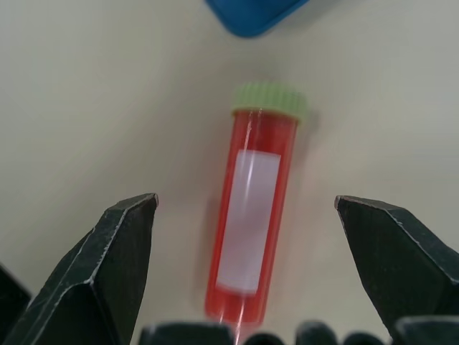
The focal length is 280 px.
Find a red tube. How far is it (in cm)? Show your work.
Location: (263, 134)
Endpoints: (234, 323), (267, 110)
Size in pixels = sqrt((267 - 234)**2 + (323 - 110)**2) = 216 px
Real size ~ 9.6 cm
Distance from the camera = focal length * real size / size in pixels = 280 * 9.6 / 216 = 12.4 cm
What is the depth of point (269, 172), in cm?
12.5
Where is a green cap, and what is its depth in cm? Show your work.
Location: (267, 96)
Endpoints: (236, 95), (306, 105)
Size in pixels = sqrt((306 - 236)**2 + (105 - 95)**2) = 71 px
Real size ~ 3.3 cm
Distance from the camera = focal length * real size / size in pixels = 280 * 3.3 / 71 = 13.0 cm
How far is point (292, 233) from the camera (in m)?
0.14
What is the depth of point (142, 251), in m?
0.08
